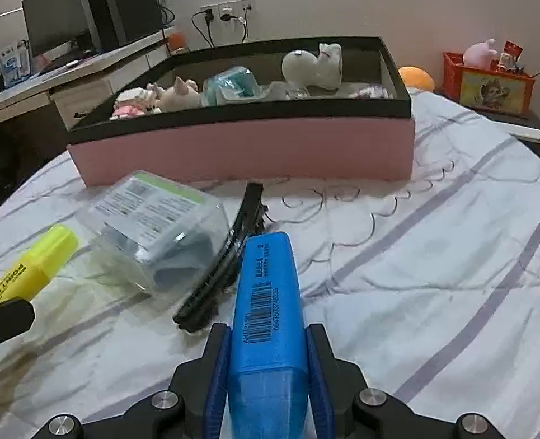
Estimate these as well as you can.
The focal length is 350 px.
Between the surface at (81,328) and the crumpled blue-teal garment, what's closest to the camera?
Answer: Not in this picture.
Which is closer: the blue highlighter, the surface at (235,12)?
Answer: The blue highlighter.
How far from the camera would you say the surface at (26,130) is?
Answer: Roughly 202.5 centimeters.
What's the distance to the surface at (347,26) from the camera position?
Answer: Roughly 116.6 centimeters.
